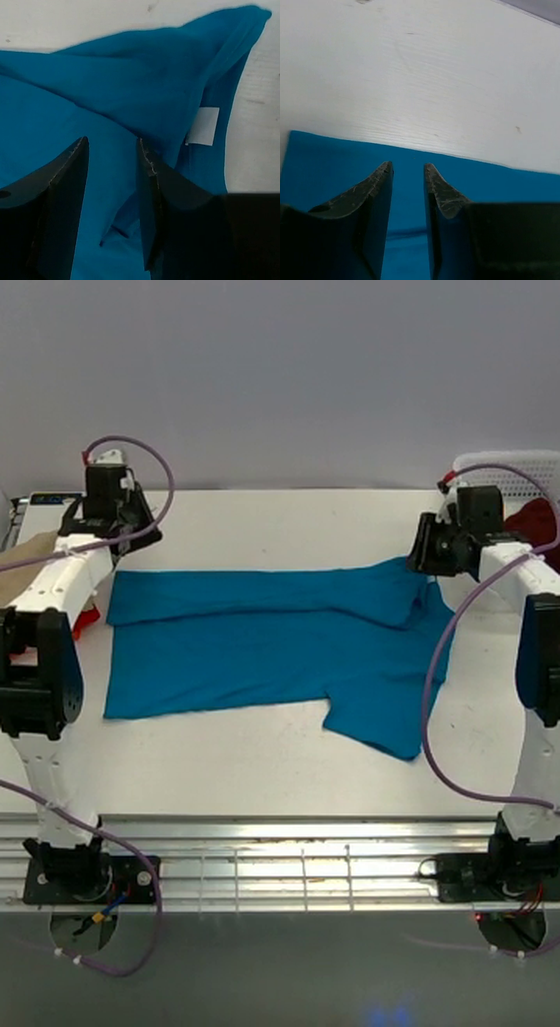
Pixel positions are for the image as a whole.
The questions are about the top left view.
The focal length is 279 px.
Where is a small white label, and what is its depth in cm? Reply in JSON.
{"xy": [203, 127], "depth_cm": 19.1}
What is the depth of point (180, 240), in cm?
5.3
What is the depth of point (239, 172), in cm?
19.0
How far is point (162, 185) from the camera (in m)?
0.084
